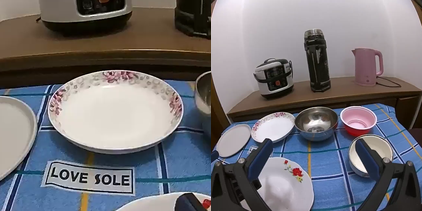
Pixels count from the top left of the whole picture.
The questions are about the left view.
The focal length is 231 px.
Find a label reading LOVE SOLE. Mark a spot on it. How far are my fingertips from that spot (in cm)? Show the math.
Where the fingertips would meet: at (78, 187), depth ≈ 13.1 cm
Label reading LOVE SOLE: at (89, 178), depth ≈ 23.8 cm
Ahead = object depth − fingertip depth = 23.8 − 13.1 = 10.7 cm
Right of the fingertips ≈ 1.1 cm
Down from the fingertips ≈ 1.8 cm
Straight-line distance = √(ahead² + right² + down²) = √(10.7² + 1.1² + 1.8²) = 10.9 cm
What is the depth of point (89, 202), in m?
0.214
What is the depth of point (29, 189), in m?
0.232
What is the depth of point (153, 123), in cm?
28.3
